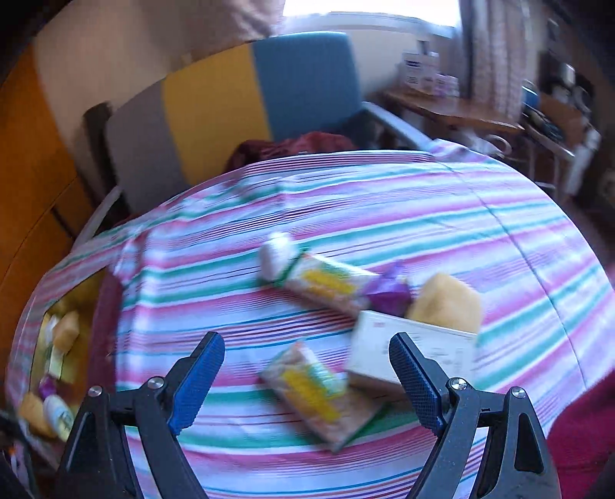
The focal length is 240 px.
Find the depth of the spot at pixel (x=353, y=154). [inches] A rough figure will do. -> Estimated at 17 inches.
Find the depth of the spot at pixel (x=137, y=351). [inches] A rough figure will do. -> Estimated at 9 inches.
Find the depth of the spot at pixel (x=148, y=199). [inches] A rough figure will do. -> Estimated at 35 inches.
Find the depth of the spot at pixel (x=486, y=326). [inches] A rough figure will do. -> Estimated at 8 inches.
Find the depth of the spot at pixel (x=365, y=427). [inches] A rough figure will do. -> Estimated at 6 inches.
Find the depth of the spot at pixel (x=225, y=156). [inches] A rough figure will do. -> Estimated at 32 inches.
